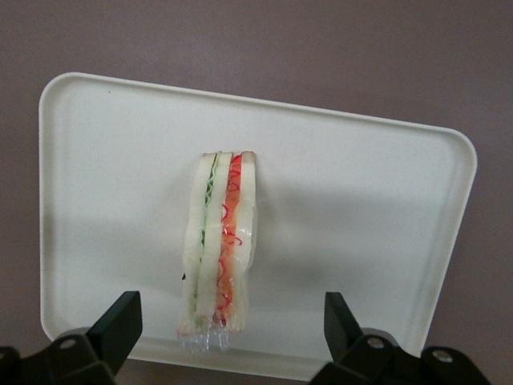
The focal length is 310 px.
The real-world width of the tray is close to 10.7 inches.
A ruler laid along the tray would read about 15.0 inches.
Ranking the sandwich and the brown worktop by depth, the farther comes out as the brown worktop.
